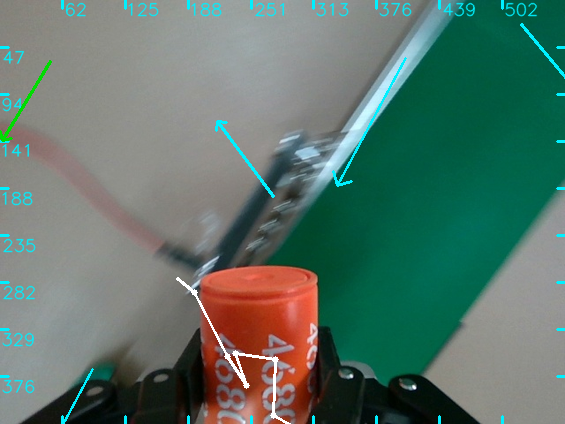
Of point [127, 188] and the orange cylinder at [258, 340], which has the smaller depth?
The orange cylinder at [258, 340].
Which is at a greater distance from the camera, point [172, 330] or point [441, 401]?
Point [172, 330].
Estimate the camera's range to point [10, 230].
24.3 cm.
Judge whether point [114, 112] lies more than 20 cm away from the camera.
Yes.
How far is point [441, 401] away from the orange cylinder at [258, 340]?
5.7 cm.
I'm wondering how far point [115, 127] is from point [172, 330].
16.5 cm.
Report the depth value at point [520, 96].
22.0 cm.
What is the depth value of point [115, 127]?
24.2 cm.
